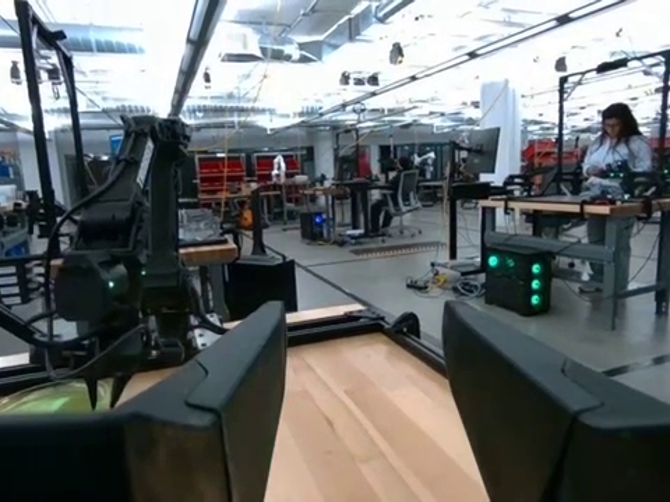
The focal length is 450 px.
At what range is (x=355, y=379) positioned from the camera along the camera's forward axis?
65.7 centimetres

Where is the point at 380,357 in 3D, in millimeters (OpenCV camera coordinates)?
(72, 171, 733)

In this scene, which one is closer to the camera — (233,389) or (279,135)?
(233,389)

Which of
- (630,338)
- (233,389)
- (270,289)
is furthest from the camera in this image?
(630,338)

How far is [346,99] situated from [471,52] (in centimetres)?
149.7

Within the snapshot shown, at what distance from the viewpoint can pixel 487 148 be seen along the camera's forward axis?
3.774 m

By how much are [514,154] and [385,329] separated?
11.331 ft

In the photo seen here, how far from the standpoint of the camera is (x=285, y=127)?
18.059ft

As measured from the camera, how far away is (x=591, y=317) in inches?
124.97

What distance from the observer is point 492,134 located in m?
3.766

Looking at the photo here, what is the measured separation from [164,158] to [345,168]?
196.71 inches

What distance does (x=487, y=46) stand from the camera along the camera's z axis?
5.083m

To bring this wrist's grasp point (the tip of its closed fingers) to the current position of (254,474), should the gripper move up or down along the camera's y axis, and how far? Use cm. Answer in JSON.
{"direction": "down", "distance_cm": 2.0}

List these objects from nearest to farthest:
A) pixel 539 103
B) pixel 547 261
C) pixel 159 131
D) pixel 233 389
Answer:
pixel 233 389
pixel 159 131
pixel 547 261
pixel 539 103

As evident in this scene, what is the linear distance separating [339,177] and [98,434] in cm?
564.0

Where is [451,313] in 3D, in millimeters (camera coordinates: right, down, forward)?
(26, 14, 103)

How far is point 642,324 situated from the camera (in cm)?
302.3

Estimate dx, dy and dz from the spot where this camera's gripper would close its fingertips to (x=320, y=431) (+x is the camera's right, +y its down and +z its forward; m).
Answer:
(-0.025, 0.193, 0.420)

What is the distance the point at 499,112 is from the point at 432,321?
6.614ft

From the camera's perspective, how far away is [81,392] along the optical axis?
63.8 centimetres

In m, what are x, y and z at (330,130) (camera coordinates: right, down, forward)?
(-0.067, -1.501, 5.643)

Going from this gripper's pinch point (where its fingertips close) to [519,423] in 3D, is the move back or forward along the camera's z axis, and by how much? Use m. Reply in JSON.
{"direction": "back", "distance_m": 0.035}

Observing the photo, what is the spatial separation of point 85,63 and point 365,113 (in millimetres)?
3147

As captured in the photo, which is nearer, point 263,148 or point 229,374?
point 229,374

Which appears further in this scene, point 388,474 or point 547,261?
point 547,261

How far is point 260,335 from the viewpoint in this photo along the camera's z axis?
0.272ft

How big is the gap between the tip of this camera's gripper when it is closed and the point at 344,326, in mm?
735
